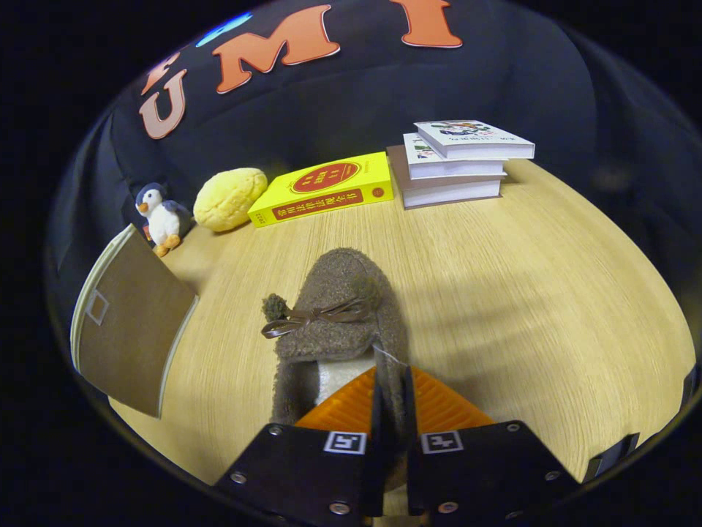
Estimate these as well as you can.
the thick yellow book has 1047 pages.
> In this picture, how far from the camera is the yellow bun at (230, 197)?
around 40.9cm
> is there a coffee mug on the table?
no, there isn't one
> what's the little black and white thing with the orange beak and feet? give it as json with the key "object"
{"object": "plush penguin"}
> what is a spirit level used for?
it's used to check whether a surface is perfectly horizontal or vertical.
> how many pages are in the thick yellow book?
the thick yellow book has 1047 pages.
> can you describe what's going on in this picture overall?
a gripper with orange fingers is reaching toward a fuzzy brown slipper on a light wooden table. behind it are a plush penguin, a puffy yellow thing, a thick yellow book and a stack of other books. a dark backdrop with big orange letters hangs at the back.
